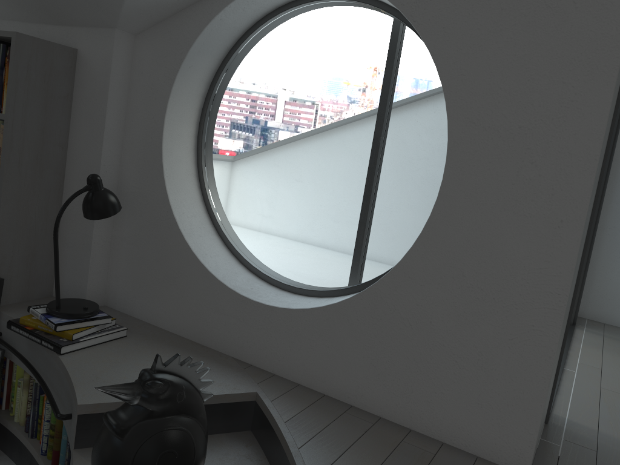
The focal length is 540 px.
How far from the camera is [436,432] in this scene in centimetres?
209

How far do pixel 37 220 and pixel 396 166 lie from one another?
37.3 m

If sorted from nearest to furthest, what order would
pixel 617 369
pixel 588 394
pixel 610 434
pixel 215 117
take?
pixel 610 434 < pixel 588 394 < pixel 617 369 < pixel 215 117

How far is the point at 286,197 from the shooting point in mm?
22932

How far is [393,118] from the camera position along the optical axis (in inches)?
1530

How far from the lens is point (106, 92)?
9.03 ft

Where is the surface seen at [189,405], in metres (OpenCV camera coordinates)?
(-0.35, 0.55, 1.56)

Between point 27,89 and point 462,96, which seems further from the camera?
point 27,89

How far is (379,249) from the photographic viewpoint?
39.2 metres

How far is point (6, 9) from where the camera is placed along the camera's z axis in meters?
2.93

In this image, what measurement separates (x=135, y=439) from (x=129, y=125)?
185 centimetres

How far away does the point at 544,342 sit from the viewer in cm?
189

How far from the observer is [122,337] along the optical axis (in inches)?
102

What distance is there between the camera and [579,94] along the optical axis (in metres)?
1.81

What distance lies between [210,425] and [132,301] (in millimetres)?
982

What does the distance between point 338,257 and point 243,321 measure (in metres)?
19.9

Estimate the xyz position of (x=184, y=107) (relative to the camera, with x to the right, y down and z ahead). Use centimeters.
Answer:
(-66, -57, 283)

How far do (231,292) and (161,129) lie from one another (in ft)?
3.01

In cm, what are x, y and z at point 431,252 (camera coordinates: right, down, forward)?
(47, 14, 208)

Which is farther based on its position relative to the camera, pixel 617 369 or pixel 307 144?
pixel 307 144

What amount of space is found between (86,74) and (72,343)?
54.9 inches

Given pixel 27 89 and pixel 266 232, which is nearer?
pixel 27 89

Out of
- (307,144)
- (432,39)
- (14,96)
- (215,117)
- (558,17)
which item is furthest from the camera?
(307,144)
